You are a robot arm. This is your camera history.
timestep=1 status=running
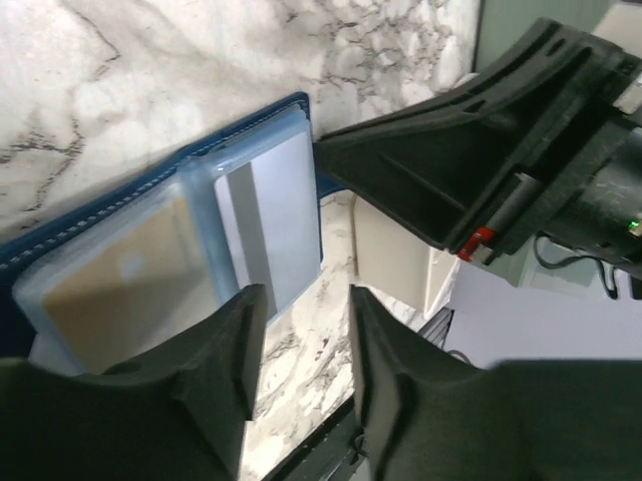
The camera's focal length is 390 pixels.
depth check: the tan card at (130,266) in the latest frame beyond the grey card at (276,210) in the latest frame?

No.

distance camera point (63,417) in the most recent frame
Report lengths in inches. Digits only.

1.5

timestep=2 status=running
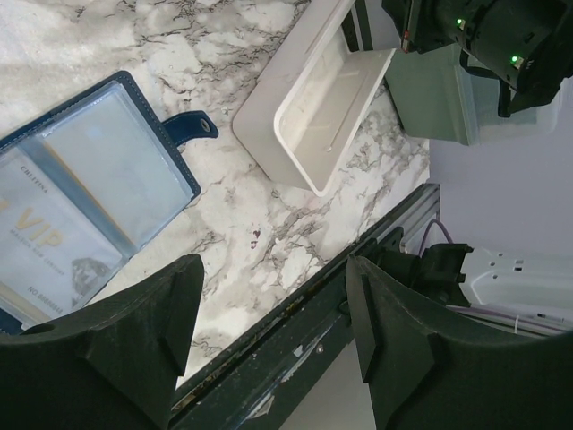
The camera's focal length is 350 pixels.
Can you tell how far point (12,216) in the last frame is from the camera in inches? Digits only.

7.4

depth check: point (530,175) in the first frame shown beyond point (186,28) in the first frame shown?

Yes.

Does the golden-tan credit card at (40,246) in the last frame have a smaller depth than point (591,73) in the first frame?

No.

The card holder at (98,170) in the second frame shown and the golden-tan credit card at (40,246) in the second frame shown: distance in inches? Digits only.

2.2

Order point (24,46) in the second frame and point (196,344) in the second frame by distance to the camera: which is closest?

point (24,46) in the second frame

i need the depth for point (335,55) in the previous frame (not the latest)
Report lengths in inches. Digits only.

8.0

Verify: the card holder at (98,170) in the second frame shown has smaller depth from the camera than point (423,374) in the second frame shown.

No.

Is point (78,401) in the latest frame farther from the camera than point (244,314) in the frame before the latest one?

No.

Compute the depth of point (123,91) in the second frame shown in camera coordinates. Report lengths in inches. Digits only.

8.8

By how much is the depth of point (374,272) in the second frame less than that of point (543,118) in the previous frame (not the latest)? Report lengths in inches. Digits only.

1.2

